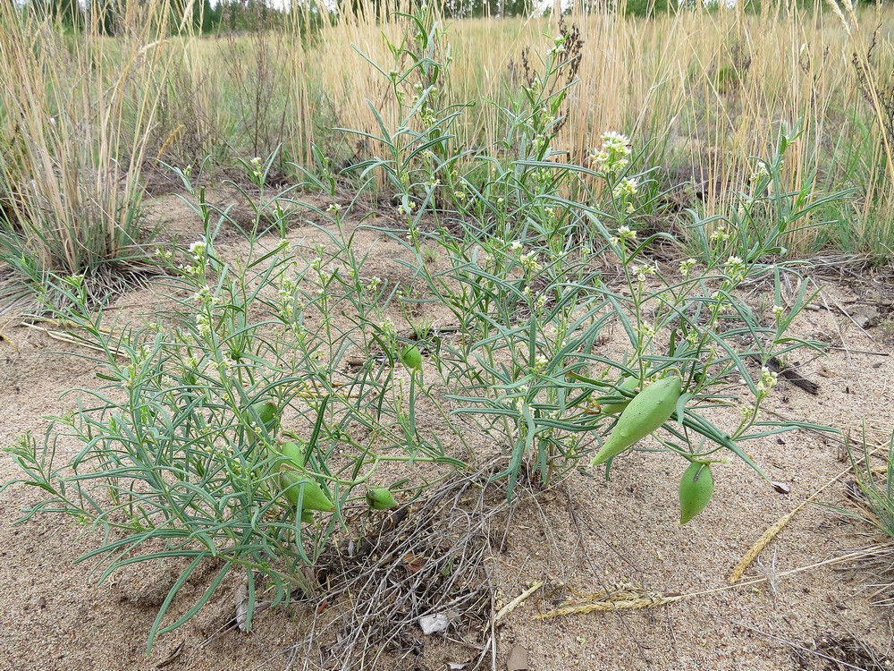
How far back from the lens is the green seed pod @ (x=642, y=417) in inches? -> 13.7 inches
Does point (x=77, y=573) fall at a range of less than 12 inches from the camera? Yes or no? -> no
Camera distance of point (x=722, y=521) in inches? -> 19.8 inches
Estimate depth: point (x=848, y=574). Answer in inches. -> 18.4 inches
